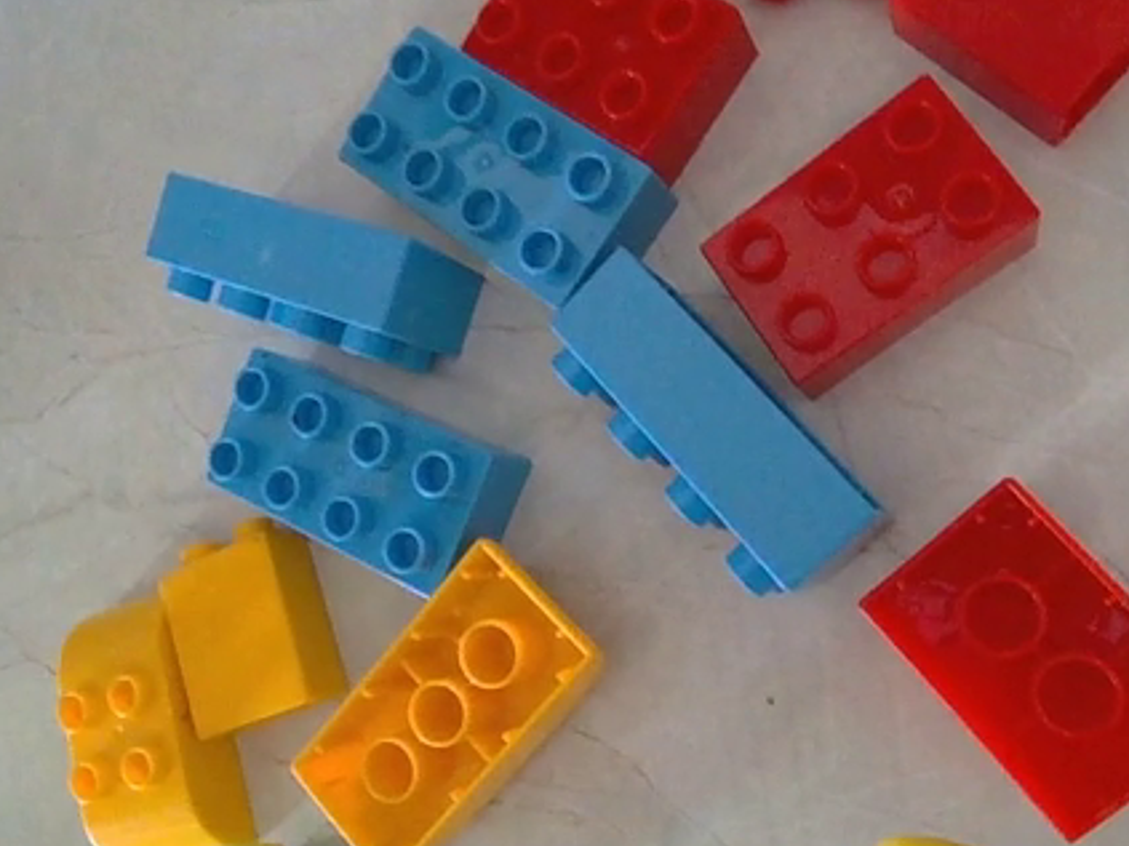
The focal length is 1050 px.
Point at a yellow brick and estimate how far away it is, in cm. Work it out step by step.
Location: (244, 601)
Edge pixels: (225, 545), (274, 714)
Size in the image = √((274 − 225)² + (714 − 545)²) = 176 px
Real size ≈ 3.8 cm
Depth = focal length × real size ÷ size in the image = 1050 × 3.8 ÷ 176 = 22.7 cm
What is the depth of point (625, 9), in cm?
19.6
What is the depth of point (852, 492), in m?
0.164
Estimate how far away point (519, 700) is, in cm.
20.0
